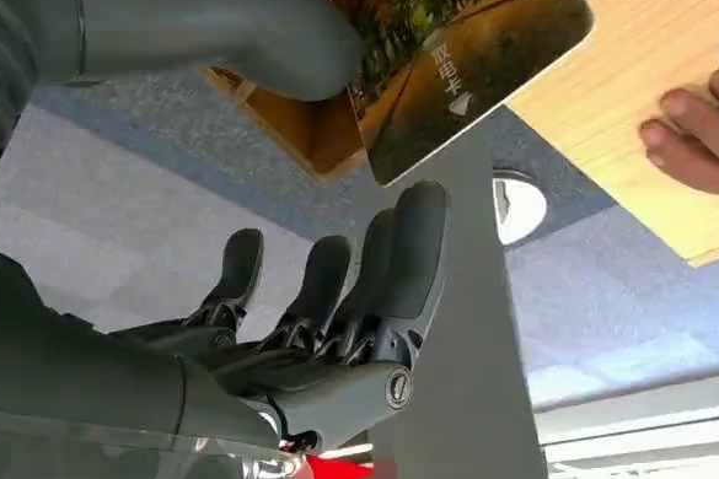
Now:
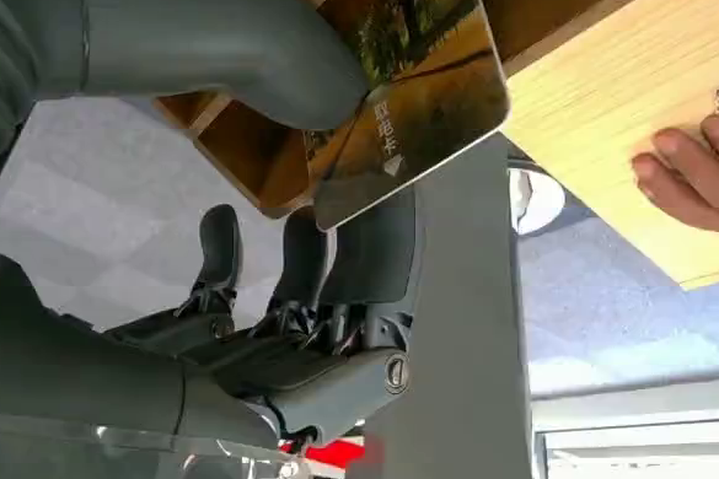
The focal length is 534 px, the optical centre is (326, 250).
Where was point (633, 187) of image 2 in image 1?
[641, 156]
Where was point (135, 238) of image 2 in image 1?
[116, 276]
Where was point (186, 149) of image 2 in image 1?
[164, 180]
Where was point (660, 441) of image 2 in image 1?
[658, 445]
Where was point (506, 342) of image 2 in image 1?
[508, 345]
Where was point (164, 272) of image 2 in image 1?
[146, 309]
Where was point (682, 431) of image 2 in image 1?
[679, 433]
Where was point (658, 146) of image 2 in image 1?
[665, 110]
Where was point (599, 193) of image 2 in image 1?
[607, 167]
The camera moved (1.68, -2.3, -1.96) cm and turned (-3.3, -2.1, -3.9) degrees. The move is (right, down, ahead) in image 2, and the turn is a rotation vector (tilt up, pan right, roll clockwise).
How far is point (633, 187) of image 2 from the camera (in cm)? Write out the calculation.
Match in image 1: (641, 156)
Lens distortion: small
With the camera's turn undone = (641, 156) rotated by (3.3, 2.1, 3.9) degrees = (679, 145)
Parallax in x = 679 − 633 = 46 px
Pixels from centre = 679 − 326 = 353 px
Depth = (focal length × move right − pixels from centre × move ahead) ÷ parallax = (534 × 1.68 − 353 × (-1.96)) ÷ 46 = (897.12 − (-691.88)) ÷ 46 = 1589 ÷ 46 = 34.5 cm
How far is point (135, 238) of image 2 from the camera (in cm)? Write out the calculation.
Match in image 1: (116, 276)
Lens distortion: small
With the camera's turn undone = (116, 276) rotated by (3.3, 2.1, 3.9) degrees = (138, 232)
Parallax in y = 232 − 238 = -6 px, too small to triangulate
Depth ≈ 199.4 cm
